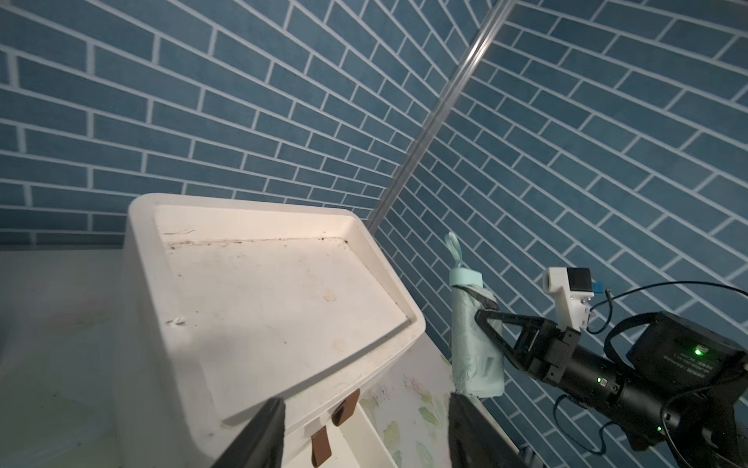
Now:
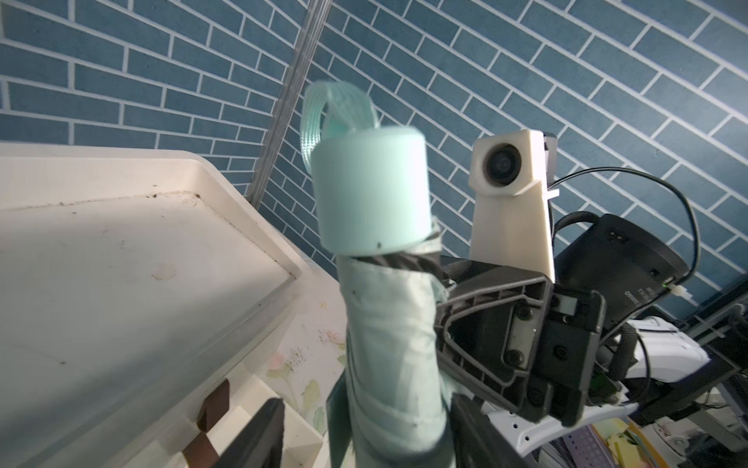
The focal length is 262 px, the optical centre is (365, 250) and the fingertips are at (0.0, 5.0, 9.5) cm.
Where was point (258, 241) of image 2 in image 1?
[385, 284]
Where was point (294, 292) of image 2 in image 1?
[412, 334]
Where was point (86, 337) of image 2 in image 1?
[294, 329]
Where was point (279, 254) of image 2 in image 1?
[401, 299]
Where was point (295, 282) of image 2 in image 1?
[412, 325]
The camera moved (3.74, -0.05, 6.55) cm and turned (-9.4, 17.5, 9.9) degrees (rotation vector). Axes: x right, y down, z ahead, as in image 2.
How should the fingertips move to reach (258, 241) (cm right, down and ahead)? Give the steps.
In image 1: (385, 284)
Lens distortion: small
With the camera's turn undone = (385, 284) rotated by (9.4, -17.5, -9.9) degrees = (306, 244)
Shift in x = 306 - 258 = 48 px
Pixels from centre = 306 - 365 = -59 px
Depth = (focal length × move right - pixels from centre × move ahead) / shift = (262 × 3.74 - (-59) × 6.55) / 48 = (979.88 - (-386.45)) / 48 = 1366.33 / 48 = 28.5 cm
Right of the camera = (x - centre x) × depth / focal length = (258 - 365) × 28.5 / 262 = -11.6 cm
Down from the camera = (y - centre y) × depth / focal length = (241 - 250) × 28.5 / 262 = -1.0 cm
From the fingertips = (right, down, depth) - fingertips = (-11.6, -1.0, 28.5) - (0.0, 5.0, 9.5) = (-11.6, -6.0, 19.0) cm
Between the fingers? no
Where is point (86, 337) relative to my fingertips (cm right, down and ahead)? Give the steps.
In image 1: (294, 329)
Lens distortion: small
With the camera's turn undone = (294, 329) rotated by (9.4, -17.5, -9.9) degrees = (216, 310)
Shift in x = 216 - 86 = 130 px
Pixels from centre = 216 - 365 = -149 px
Depth = (focal length × move right - pixels from centre × move ahead) / shift = (262 × 3.74 - (-149) × 6.55) / 130 = (979.88 - (-975.95)) / 130 = 1955.83 / 130 = 15.0 cm
Right of the camera ≈ -16.0 cm
Down from the camera ≈ 4.6 cm
From the fingertips = (right, down, depth) - fingertips = (-16.0, 4.6, 15.0) - (0.0, 5.0, 9.5) = (-16.0, -0.4, 5.5) cm
Between the fingers? no
